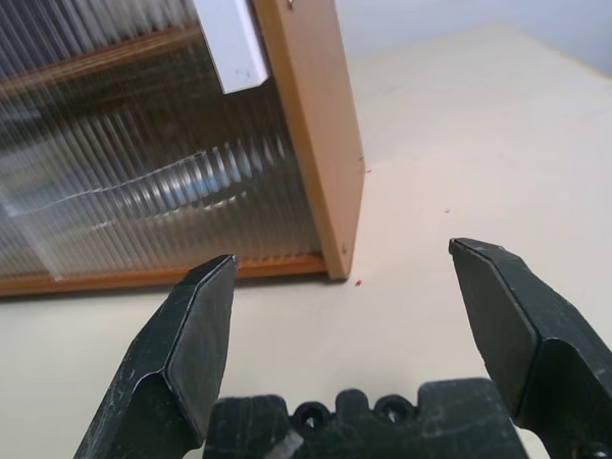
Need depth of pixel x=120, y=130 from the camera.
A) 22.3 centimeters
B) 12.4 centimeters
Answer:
A
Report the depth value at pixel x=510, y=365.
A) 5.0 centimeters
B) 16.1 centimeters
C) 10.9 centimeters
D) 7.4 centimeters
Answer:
D
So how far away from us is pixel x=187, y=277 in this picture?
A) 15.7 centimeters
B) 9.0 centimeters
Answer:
B
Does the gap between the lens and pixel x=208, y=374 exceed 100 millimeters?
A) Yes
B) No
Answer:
B
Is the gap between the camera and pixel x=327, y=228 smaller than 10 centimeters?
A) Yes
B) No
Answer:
B
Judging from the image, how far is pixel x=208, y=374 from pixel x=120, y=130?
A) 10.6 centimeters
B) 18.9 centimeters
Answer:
B
